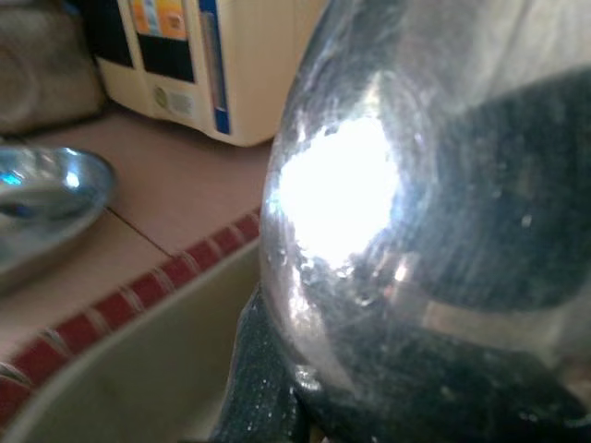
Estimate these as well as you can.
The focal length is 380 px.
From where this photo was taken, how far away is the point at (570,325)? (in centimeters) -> That's 5.3 cm.
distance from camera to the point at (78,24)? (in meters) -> About 0.366 m.
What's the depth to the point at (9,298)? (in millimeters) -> The depth is 204 mm.
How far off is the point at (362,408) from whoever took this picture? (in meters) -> Its depth is about 0.069 m.
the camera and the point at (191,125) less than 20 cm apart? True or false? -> False.
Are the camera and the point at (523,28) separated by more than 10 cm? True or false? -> False.
